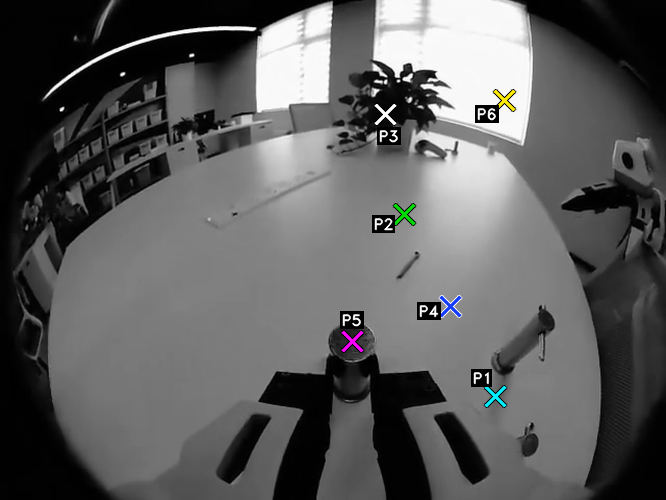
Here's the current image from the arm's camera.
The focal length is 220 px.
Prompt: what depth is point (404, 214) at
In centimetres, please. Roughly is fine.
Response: 35cm

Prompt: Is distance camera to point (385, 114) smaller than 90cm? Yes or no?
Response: Yes

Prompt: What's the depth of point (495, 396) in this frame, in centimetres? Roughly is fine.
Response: 12cm

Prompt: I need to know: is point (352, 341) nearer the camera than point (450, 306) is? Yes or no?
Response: Yes

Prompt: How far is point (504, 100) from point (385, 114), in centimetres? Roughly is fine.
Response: 200cm

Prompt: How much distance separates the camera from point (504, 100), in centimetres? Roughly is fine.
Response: 141cm

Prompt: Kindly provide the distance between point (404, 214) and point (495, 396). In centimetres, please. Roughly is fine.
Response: 29cm

